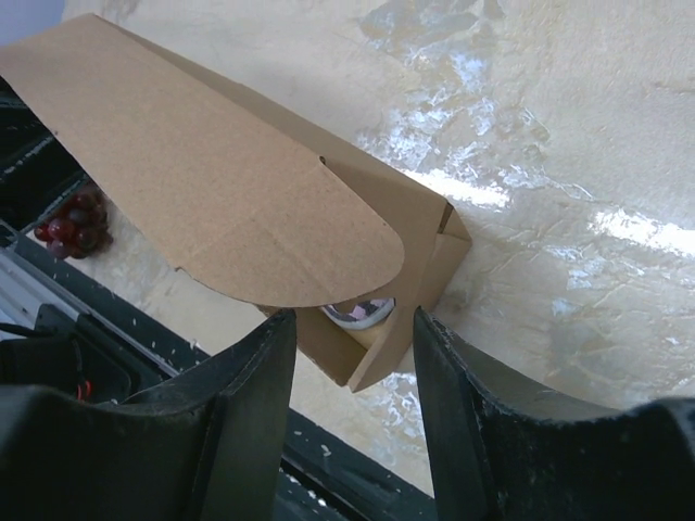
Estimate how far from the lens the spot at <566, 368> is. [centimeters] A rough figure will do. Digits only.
21
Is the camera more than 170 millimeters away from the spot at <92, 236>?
Yep.
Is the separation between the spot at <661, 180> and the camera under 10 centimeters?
Nope.
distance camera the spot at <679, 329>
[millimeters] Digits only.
185
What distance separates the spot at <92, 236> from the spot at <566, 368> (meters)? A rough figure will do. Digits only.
0.43
